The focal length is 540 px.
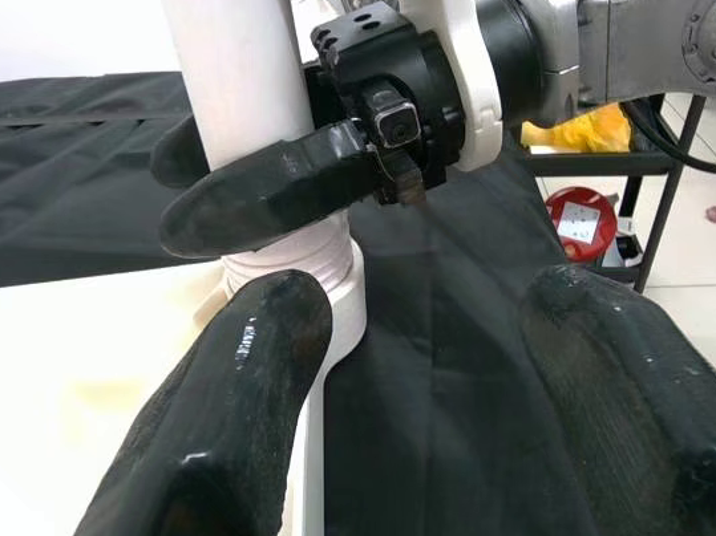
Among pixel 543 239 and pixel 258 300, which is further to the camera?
pixel 543 239

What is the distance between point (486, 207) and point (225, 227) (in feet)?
0.60

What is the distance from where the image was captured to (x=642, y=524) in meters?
0.06

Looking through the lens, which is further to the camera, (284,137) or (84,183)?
(84,183)

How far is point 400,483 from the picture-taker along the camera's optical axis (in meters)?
0.19

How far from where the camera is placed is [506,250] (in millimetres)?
276

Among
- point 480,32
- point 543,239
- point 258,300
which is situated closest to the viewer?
point 258,300

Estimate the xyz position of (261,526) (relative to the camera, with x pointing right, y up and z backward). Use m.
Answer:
(-0.012, -0.031, -0.065)

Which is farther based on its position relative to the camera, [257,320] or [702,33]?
[702,33]

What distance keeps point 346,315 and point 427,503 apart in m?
0.08

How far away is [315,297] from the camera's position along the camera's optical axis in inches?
3.82

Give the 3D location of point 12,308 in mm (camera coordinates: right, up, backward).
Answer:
(-142, -17, -225)

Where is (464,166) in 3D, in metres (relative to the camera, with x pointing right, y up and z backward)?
(0.037, 0.035, -0.185)

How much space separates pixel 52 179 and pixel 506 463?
336 mm

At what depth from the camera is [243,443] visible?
6.1cm

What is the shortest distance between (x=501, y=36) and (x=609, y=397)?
14.3cm

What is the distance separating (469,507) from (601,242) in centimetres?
93.8

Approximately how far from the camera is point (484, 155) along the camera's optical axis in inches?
6.94

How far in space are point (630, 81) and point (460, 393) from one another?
13.1 centimetres

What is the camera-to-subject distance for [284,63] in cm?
16.2

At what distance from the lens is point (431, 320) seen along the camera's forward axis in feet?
0.80

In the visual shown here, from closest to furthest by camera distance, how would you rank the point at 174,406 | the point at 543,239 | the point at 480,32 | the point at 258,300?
the point at 174,406, the point at 258,300, the point at 480,32, the point at 543,239

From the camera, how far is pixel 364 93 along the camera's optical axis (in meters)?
0.16
